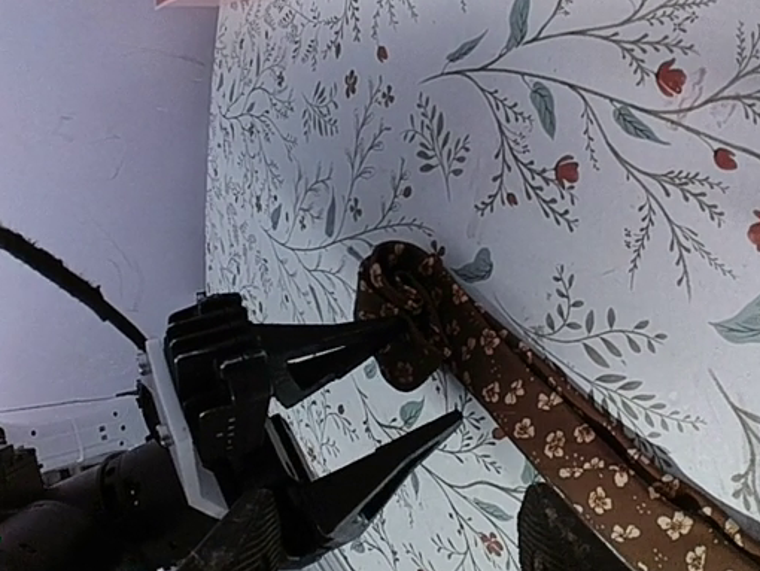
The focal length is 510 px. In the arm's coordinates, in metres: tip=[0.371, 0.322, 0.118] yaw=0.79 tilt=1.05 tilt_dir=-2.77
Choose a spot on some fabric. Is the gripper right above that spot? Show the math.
Fabric: at (668, 530)
Spot straight below the gripper: (664, 382)
Gap right in the picture ~ 0.015 m
Gap up in the picture ~ -0.050 m
Picture right, in the arm's axes = (cos(yaw), sin(yaw)) = (cos(0.79), sin(0.79)) = (0.704, 0.710)
Picture up, in the arm's axes = (-sin(yaw), cos(yaw)) = (-0.710, 0.704)
Move = gap right * picture right + gap up * picture up = 0.015 * (0.704, 0.710) + (-0.050) * (-0.710, 0.704) = (0.046, -0.025) m
Goal = tip + move = (0.371, 0.322) + (0.046, -0.025) = (0.417, 0.297) m
Length of the move = sqrt(0.046**2 + (-0.025)**2) = 0.052 m
Lined up (within 0.02 m)? 0.052 >= 0.02, so no
